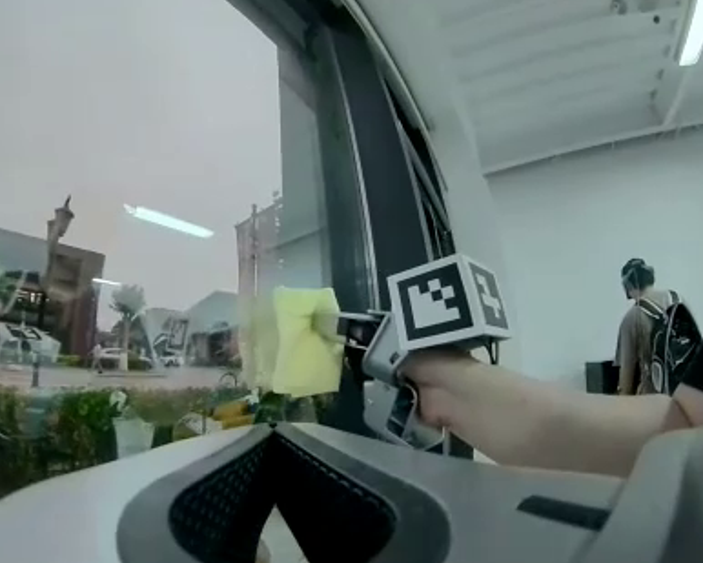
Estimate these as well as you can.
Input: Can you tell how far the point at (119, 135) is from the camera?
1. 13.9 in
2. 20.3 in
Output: 1
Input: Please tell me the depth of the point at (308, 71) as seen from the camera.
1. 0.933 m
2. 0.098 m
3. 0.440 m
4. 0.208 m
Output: 1
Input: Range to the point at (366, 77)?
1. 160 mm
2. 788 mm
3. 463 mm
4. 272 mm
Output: 2
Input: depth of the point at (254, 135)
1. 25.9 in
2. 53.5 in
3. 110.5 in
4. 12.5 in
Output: 1
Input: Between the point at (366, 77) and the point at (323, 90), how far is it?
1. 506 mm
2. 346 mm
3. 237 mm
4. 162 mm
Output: 4
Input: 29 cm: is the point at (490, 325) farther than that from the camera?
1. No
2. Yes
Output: 1
